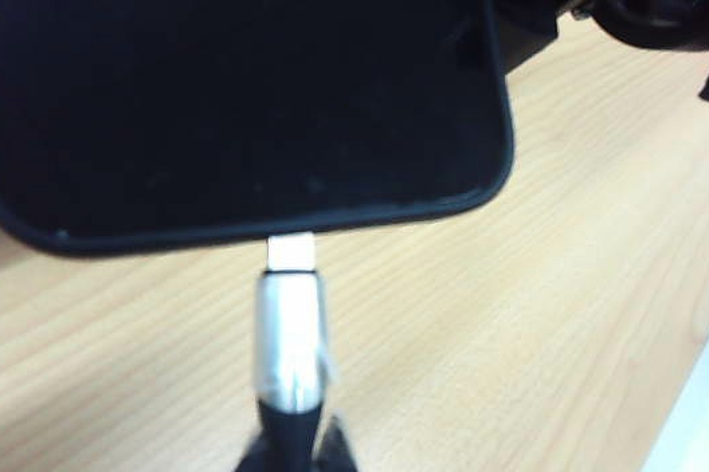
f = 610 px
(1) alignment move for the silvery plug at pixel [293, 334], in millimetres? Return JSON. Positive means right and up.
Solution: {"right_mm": 0, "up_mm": 21}
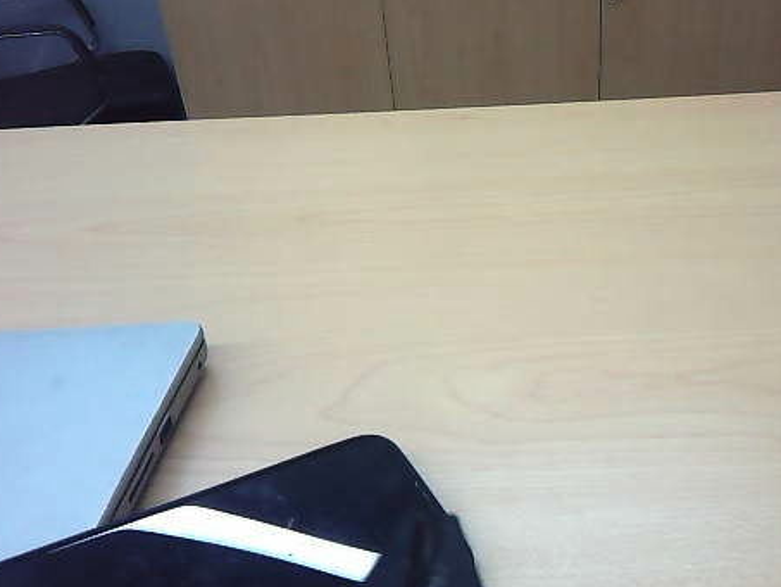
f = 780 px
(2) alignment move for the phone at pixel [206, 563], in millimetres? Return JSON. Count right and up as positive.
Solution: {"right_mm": -91, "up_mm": -139}
